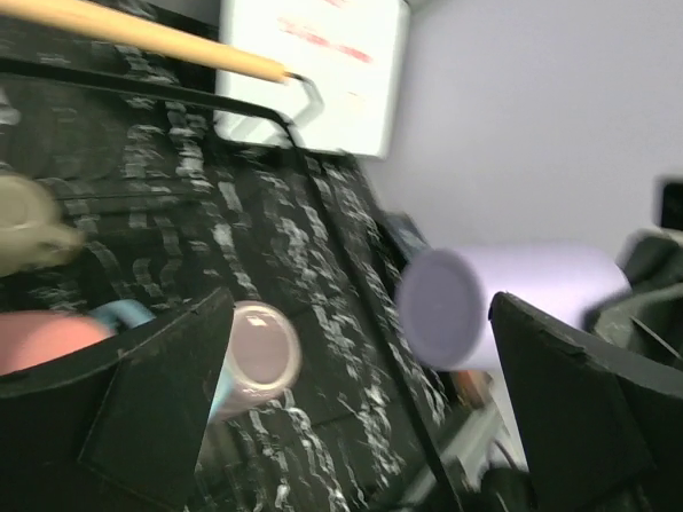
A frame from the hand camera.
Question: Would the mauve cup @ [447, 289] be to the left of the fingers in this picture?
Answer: no

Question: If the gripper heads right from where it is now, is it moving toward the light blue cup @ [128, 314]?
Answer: no

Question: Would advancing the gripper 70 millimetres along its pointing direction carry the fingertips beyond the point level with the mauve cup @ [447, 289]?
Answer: yes

